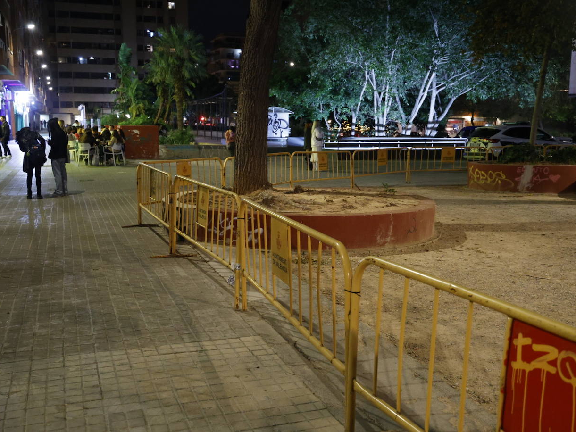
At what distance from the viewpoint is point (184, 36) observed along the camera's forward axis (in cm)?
4440

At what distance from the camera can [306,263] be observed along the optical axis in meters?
7.73

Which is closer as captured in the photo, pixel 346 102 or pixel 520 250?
pixel 520 250

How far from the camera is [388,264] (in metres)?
3.27

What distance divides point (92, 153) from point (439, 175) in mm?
13364

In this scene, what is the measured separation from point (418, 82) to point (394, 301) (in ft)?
95.3

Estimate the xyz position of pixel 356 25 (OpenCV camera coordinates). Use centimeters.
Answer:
(348, -969, 2994)

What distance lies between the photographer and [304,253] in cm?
830

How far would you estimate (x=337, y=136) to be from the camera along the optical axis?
3174 centimetres

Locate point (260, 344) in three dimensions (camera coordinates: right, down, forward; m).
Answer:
(-0.23, 1.06, 4.83)

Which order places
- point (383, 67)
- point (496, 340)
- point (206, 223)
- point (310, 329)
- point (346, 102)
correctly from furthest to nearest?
point (346, 102) → point (383, 67) → point (206, 223) → point (496, 340) → point (310, 329)

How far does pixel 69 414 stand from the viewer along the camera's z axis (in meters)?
3.61

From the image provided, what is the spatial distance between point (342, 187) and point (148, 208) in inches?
293

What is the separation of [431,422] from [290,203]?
5.75 metres

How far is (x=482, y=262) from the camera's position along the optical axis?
794 cm

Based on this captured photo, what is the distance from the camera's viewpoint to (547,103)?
4455 cm

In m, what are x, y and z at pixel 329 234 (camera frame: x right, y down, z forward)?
(0.58, 0.25, 8.20)

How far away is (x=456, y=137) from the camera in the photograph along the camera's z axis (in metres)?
32.3

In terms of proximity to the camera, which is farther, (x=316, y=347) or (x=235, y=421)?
(x=316, y=347)

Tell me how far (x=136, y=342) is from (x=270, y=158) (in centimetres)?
1693

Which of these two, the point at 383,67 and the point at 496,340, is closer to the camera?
the point at 496,340

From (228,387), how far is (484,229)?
7.60m

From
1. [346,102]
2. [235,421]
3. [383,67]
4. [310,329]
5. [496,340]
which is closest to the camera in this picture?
[235,421]
